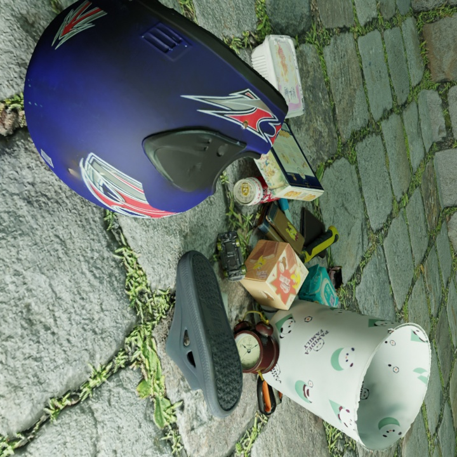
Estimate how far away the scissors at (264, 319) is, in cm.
113.6
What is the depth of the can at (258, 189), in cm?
115.4
